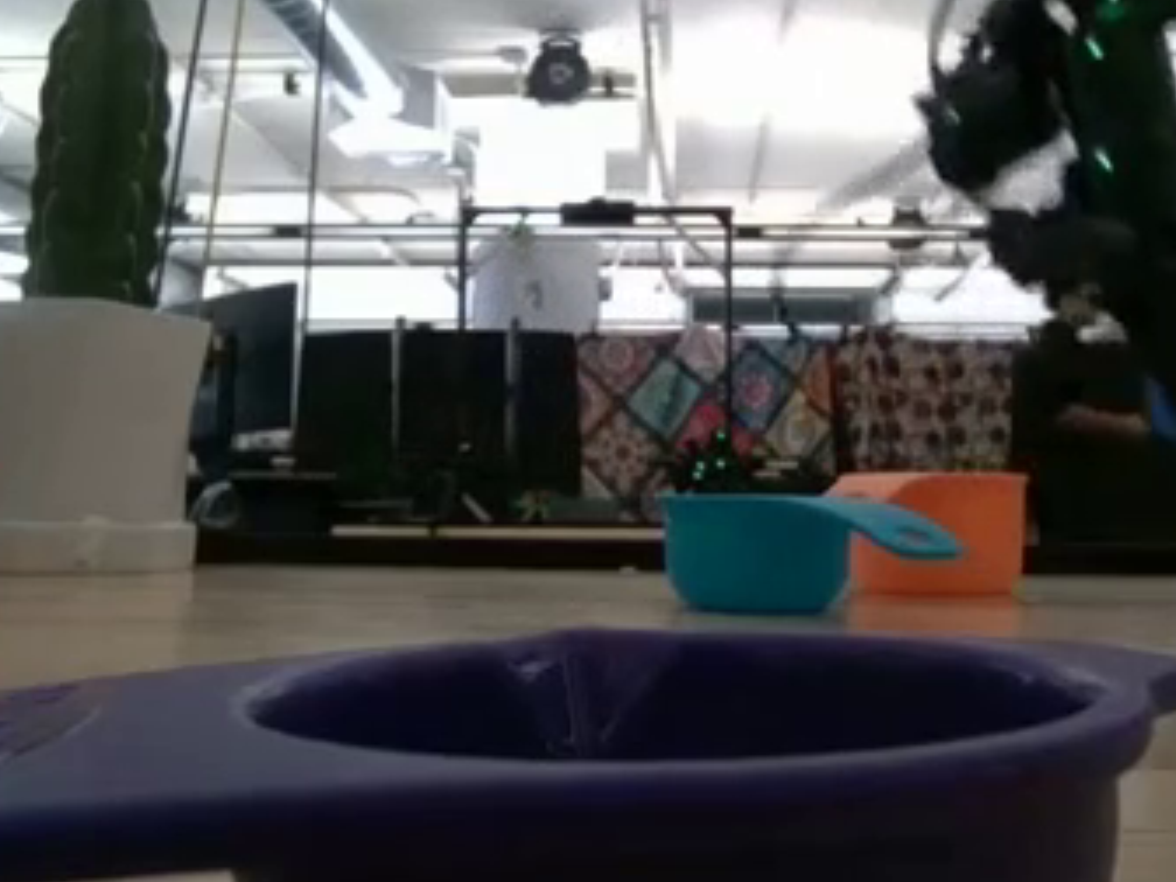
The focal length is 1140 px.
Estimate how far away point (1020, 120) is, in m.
0.621
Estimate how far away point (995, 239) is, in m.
0.631
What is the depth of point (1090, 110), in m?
0.593
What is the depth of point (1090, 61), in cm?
59.2
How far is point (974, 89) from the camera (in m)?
0.636
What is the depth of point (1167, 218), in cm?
56.7
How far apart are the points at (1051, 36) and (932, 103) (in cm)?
7.2
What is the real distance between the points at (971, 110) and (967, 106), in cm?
0.3
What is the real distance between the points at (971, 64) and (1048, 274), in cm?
17.6
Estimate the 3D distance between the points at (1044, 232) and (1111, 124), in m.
0.087
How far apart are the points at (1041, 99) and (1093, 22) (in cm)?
4.8
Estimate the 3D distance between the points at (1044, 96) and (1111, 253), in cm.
14.0
